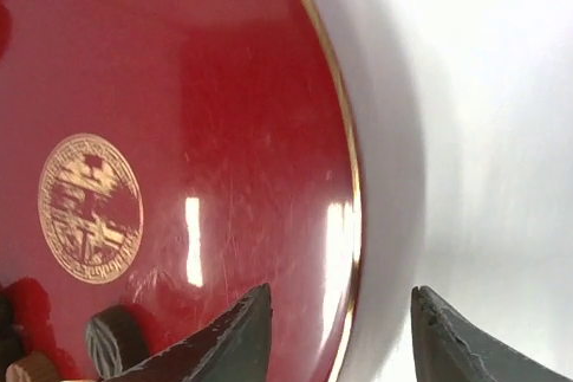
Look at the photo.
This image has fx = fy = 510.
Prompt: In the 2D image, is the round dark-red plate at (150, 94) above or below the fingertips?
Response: above

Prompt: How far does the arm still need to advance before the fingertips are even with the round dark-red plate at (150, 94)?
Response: 102 millimeters

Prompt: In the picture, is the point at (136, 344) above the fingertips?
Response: no

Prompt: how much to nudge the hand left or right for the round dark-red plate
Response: 81 millimeters left

